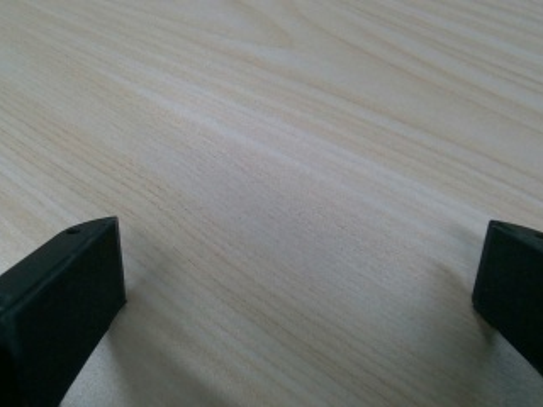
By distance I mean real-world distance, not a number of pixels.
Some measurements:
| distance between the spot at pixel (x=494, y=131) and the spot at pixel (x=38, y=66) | 166 mm |
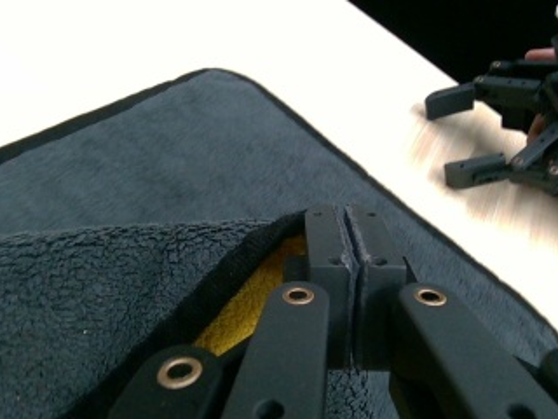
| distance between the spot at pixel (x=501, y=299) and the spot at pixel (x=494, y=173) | 86 mm |
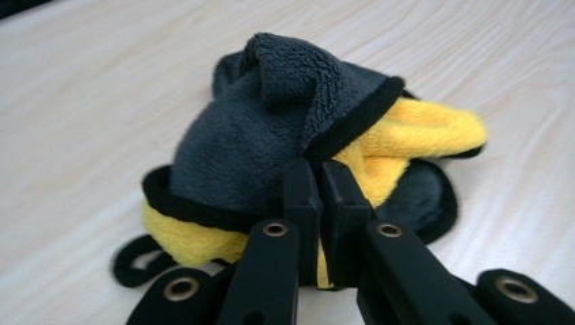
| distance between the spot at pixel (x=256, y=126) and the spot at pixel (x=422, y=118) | 90 mm |
